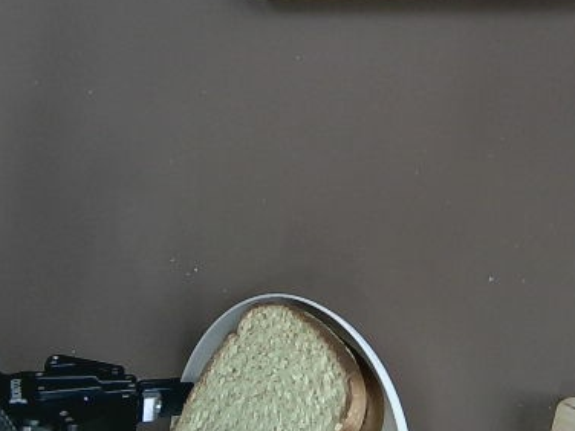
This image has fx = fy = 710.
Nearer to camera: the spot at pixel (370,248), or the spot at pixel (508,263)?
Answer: spot at pixel (508,263)
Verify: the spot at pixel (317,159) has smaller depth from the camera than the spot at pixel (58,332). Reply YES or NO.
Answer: YES.
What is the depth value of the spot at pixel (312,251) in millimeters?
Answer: 472
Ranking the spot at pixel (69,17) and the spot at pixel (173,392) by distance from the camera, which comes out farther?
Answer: spot at pixel (69,17)
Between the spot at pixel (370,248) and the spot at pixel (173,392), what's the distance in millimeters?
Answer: 164
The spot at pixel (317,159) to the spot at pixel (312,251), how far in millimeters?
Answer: 62
